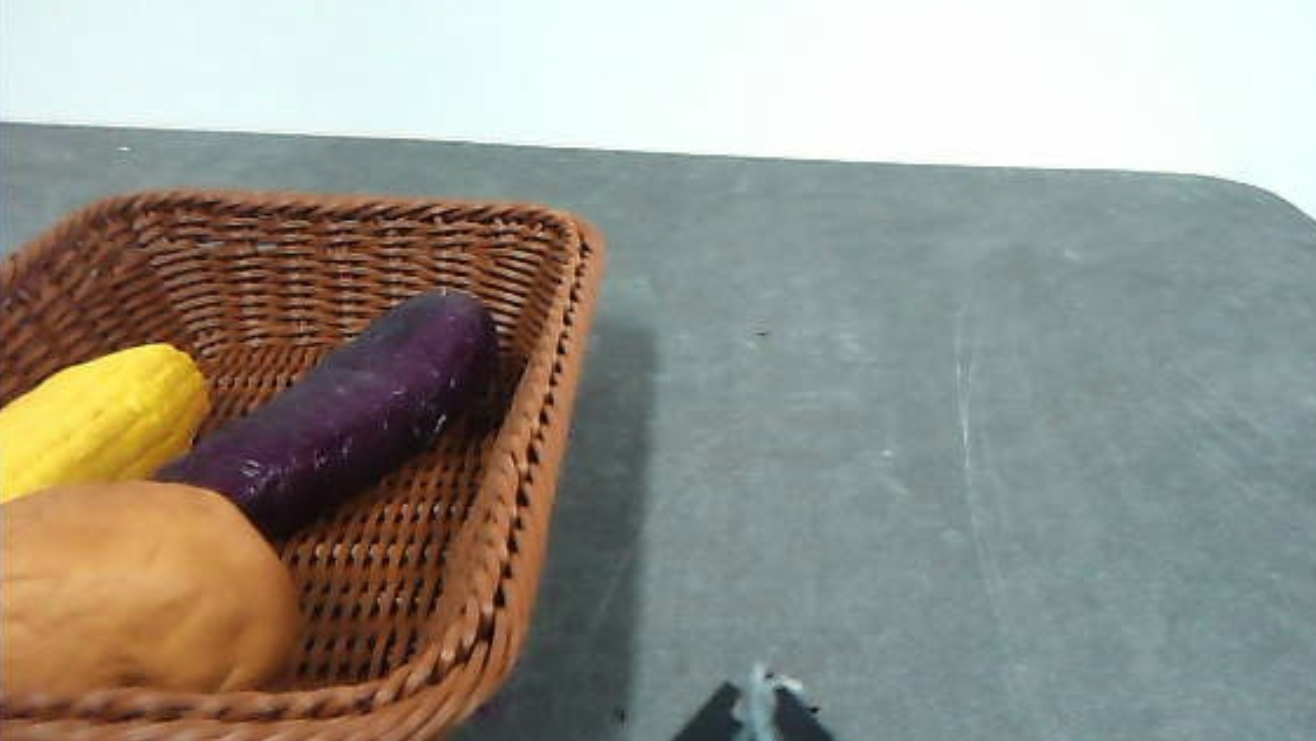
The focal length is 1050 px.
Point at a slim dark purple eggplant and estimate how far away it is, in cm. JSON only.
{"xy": [348, 411], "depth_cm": 32.0}
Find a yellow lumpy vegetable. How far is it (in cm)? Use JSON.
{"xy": [97, 418], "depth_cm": 29.8}
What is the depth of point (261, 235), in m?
0.41
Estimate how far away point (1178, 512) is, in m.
0.39
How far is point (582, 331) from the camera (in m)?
0.35
